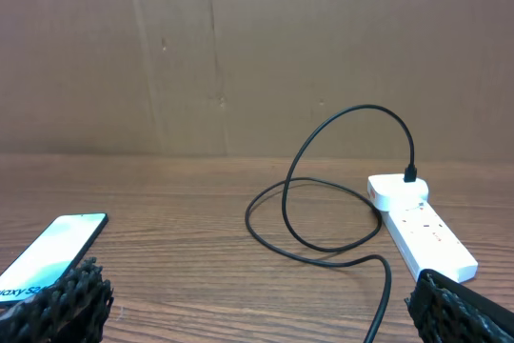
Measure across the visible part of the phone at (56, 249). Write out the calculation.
Physical size ≈ 15.2 cm
Edge pixels: (1, 307), (92, 214)
Apparent size = √((92 − 1)² + (307 − 214)²) = 130 px
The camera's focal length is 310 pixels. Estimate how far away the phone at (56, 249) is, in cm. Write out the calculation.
Depth = focal length × physical size / apparent size = 310 × 15.2 / 130 = 36.2 cm
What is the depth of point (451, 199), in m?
0.461
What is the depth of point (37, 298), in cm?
7.0
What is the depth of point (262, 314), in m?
0.297
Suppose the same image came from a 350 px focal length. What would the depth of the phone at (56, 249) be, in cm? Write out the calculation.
Depth = focal length × physical size / apparent size = 350 × 15.2 / 130 = 40.9 cm
